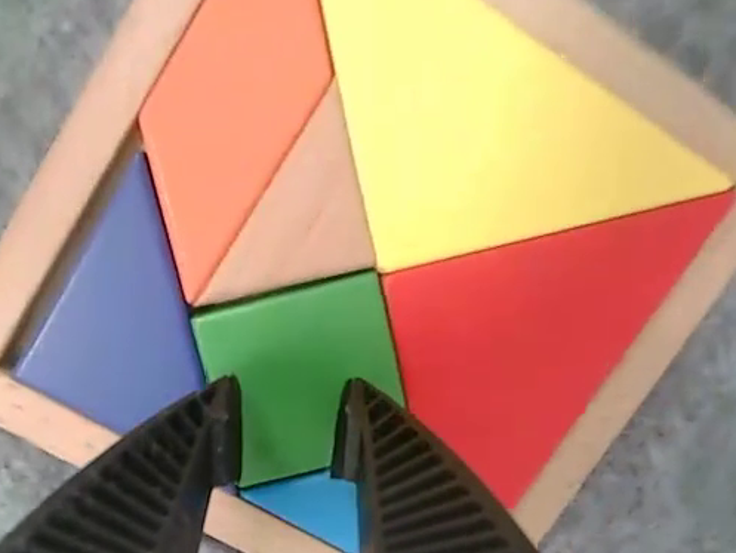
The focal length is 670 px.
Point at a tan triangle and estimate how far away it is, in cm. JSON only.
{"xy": [299, 229], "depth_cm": 12.4}
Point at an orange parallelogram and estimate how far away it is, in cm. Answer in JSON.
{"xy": [240, 104], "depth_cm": 12.0}
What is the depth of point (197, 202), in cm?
12.3
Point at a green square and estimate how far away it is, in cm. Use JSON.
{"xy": [292, 362], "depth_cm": 12.8}
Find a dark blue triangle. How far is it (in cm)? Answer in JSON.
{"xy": [107, 325], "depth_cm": 12.9}
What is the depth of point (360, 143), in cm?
12.1
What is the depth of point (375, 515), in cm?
9.3
